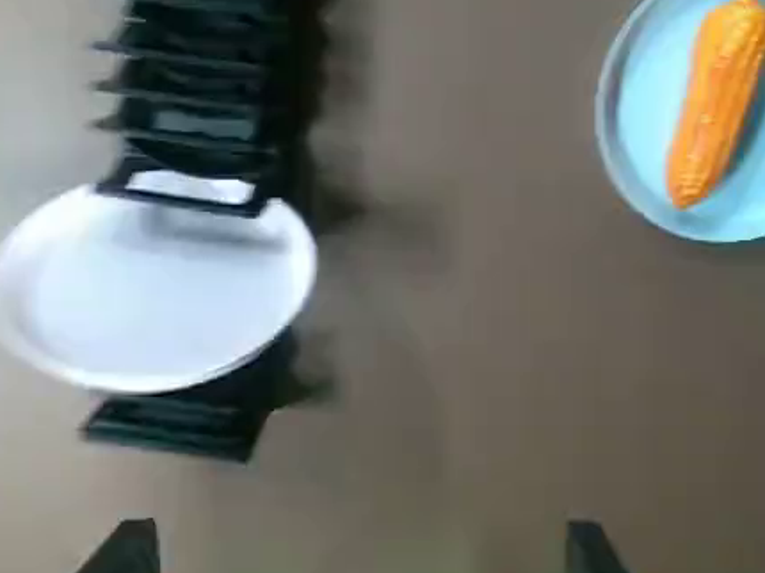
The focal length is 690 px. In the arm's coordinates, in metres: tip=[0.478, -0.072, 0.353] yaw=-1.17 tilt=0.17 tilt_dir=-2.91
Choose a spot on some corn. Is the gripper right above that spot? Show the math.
Corn: at (717, 96)
Spot straight below the gripper: (407, 222)
Error right in the image ≈ 0.194 m
Error up in the image ≈ 0.086 m
Image right, in the arm's axes = (cos(yaw), sin(yaw)) = (cos(-1.17), sin(-1.17)) = (0.390, -0.921)
Image up, in the arm's axes = (-sin(yaw), cos(yaw)) = (0.921, 0.390)
Move = error right · image right + error up · image up = 0.194 · (0.390, -0.921) + 0.086 · (0.921, 0.390) = (0.155, -0.145) m
Target = tip + move = (0.478, -0.072) + (0.155, -0.145) = (0.633, -0.217) m
Distance to move = √(0.155² + (-0.145)²) = 0.212 m
Lined up (within 0.02 m)? 0.212 ≥ 0.02, so no
